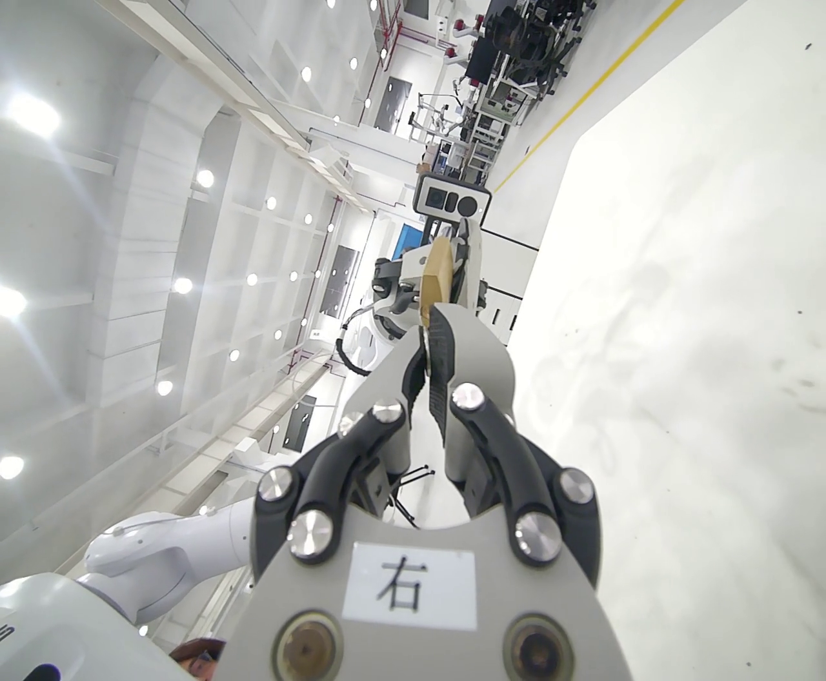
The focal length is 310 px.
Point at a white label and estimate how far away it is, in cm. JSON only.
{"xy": [394, 585], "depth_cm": 5.0}
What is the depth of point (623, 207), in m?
0.34
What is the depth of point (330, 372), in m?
5.77
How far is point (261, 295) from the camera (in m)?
4.98
